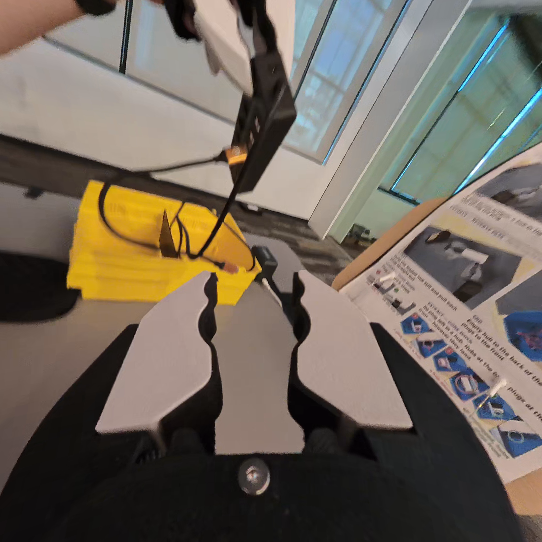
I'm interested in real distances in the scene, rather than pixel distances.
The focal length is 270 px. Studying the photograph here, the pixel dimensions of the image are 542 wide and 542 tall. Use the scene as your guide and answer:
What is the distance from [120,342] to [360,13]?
3654mm

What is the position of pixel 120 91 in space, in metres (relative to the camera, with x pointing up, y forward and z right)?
(1.441, 2.223, -1.233)

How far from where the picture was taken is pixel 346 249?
373.6 cm

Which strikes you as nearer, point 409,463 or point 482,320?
point 409,463

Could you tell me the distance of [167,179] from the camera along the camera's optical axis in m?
2.770

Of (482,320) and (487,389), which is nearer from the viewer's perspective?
(487,389)

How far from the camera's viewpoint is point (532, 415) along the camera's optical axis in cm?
26.9

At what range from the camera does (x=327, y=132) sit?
328.4cm

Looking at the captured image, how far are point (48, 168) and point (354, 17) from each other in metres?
3.002

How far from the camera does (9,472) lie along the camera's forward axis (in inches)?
8.46

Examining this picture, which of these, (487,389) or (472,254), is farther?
(472,254)

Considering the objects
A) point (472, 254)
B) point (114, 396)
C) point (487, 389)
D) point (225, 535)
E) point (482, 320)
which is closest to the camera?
point (225, 535)

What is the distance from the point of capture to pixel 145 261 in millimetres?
384

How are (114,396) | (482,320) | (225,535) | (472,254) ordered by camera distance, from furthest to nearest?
(472,254)
(482,320)
(114,396)
(225,535)

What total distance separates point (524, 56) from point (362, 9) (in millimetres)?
2602

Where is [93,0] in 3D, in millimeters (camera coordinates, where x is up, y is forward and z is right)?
(233, 243, -156)

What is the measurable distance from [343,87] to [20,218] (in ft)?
11.121

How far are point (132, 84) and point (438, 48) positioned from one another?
2.756m

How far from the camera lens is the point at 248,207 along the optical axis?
3.163 meters

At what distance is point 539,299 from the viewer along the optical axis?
0.997 ft

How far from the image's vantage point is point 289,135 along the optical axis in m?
3.115

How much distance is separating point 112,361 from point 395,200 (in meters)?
4.885

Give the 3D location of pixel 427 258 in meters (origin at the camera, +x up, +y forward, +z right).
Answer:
(0.015, 0.392, 0.217)
